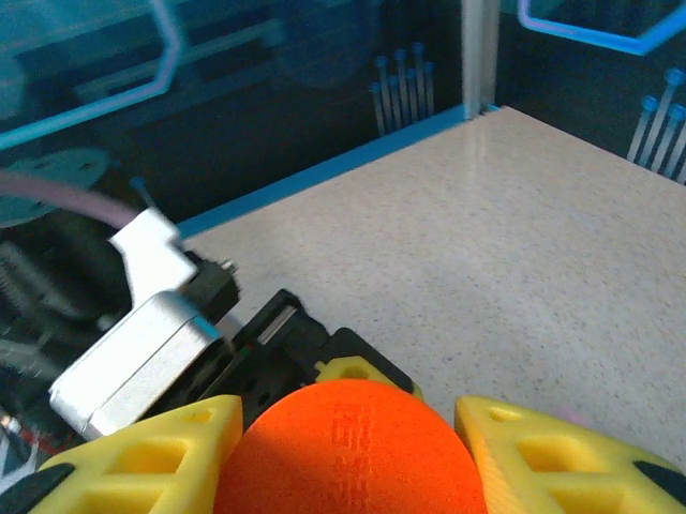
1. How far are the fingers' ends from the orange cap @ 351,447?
20 millimetres.
